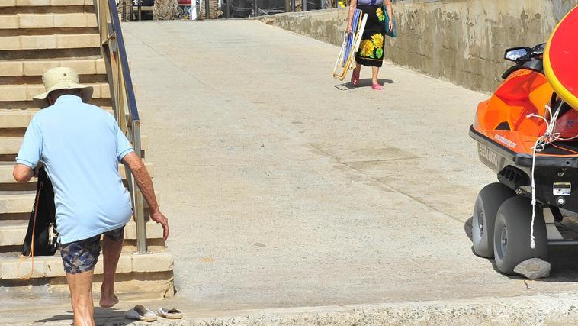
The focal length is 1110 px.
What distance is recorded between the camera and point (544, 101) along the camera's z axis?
267 inches

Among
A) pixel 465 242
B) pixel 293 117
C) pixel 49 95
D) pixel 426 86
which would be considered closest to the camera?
pixel 49 95

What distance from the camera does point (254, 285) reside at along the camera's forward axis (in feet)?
22.3

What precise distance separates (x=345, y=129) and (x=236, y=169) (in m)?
2.22

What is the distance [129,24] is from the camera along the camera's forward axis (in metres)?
25.1

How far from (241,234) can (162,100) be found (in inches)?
240

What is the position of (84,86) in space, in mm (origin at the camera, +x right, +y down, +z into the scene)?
(-1014, -379, 5560)

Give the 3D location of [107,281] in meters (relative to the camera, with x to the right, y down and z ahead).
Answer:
(-0.93, 0.61, 5.79)

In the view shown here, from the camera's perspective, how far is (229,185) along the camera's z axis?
9.67 metres

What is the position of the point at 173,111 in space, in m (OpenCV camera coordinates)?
(-1.37, -0.62, 13.25)

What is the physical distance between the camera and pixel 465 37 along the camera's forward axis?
15107 millimetres

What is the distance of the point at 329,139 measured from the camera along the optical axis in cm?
1170

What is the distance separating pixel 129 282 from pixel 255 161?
4.15 meters

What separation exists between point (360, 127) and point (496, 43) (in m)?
2.80

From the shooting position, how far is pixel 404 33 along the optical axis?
17522 mm

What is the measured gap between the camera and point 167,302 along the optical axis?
255 inches

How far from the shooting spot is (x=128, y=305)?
643 centimetres

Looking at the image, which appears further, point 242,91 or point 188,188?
point 242,91

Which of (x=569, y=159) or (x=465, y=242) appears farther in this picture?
(x=465, y=242)

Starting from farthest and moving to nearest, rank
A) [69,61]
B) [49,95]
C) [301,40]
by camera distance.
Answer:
[301,40], [69,61], [49,95]

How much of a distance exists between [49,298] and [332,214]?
8.98 ft

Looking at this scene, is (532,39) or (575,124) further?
(532,39)

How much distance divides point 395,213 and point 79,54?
3.16 metres
